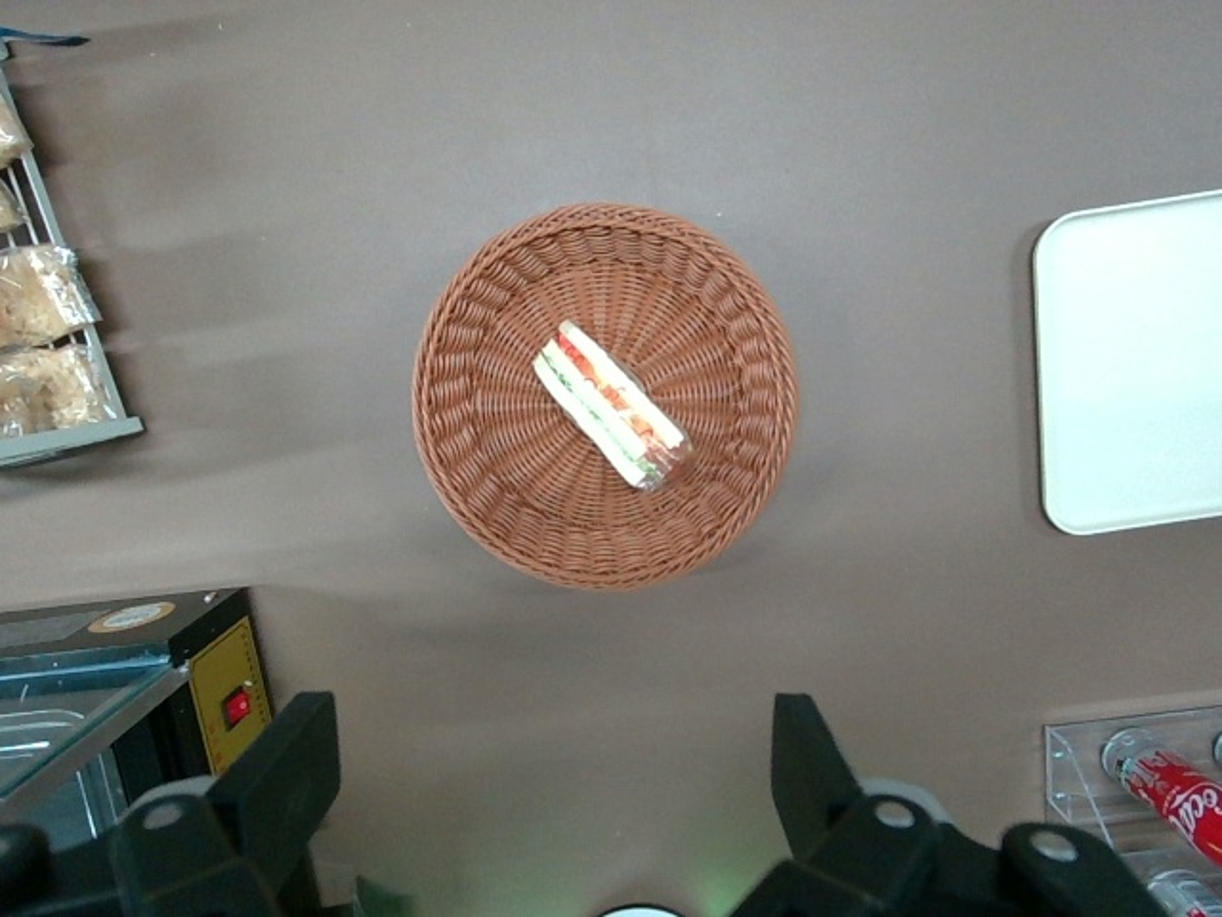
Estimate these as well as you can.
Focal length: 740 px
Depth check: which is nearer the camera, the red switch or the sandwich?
the sandwich
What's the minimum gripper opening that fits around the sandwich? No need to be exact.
about 5 cm
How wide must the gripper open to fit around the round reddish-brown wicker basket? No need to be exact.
about 29 cm
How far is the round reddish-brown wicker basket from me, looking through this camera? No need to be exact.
about 60 cm
